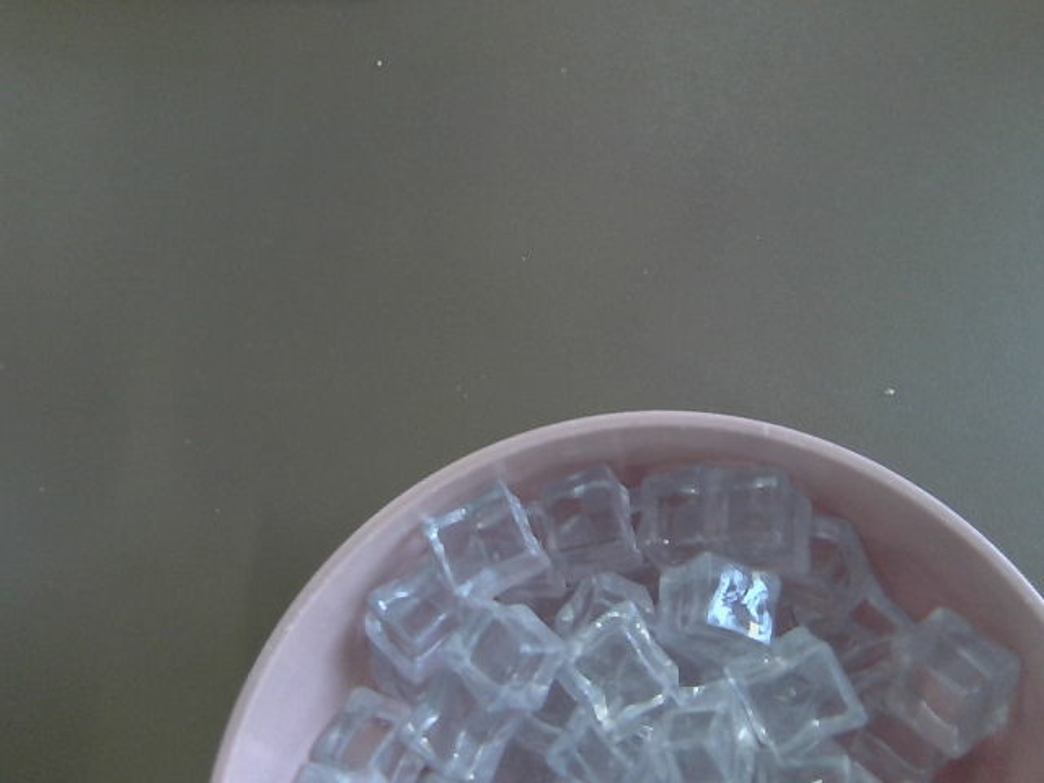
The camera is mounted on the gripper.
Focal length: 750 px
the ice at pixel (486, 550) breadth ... 0.025 metres.
